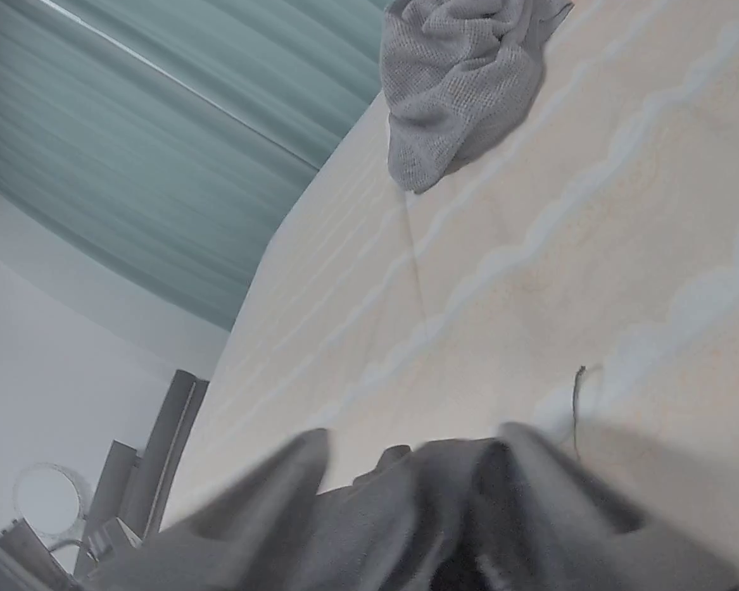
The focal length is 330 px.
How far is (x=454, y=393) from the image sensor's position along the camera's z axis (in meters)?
0.142

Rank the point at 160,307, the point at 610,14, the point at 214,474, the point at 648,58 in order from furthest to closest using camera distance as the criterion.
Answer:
1. the point at 160,307
2. the point at 214,474
3. the point at 610,14
4. the point at 648,58

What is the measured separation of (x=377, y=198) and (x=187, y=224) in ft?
6.296

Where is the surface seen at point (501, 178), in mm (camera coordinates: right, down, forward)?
(80, -71, 181)

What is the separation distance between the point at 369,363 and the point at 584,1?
13.76 inches

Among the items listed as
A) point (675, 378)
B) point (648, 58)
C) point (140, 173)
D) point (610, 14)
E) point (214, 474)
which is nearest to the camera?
point (675, 378)

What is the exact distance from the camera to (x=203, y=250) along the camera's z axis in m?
2.037

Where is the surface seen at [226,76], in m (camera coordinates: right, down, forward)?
(-0.682, -0.974, 1.260)

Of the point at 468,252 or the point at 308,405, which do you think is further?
the point at 308,405

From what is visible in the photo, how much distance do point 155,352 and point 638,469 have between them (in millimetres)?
2652

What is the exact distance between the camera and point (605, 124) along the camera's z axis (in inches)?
4.85

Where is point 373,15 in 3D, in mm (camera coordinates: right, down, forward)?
(-14, -1127, 1059)

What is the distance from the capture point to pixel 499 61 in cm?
17.5

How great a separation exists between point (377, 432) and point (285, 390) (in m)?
0.189

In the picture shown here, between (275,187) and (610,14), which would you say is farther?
(275,187)

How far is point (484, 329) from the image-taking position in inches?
5.63

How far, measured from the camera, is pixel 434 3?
0.650ft

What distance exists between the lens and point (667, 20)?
99mm

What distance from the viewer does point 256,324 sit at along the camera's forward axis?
69.2cm

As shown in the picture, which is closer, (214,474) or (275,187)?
(214,474)

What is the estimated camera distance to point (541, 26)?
8.07 inches

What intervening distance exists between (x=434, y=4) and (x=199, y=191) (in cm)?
186.2

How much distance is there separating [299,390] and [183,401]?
7.521ft
